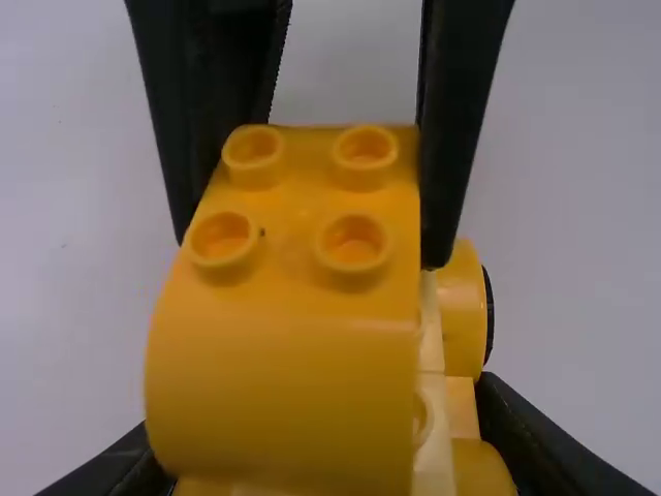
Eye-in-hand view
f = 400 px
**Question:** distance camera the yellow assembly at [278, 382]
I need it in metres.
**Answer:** 0.046 metres

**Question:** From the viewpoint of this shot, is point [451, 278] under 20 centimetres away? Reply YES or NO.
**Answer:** YES

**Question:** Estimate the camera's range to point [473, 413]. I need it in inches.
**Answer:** 3.0 inches

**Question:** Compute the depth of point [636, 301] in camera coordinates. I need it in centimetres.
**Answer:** 11.6 centimetres

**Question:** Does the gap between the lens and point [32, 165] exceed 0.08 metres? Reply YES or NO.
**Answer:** YES

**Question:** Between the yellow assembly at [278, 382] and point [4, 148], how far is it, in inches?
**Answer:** 6.9 inches

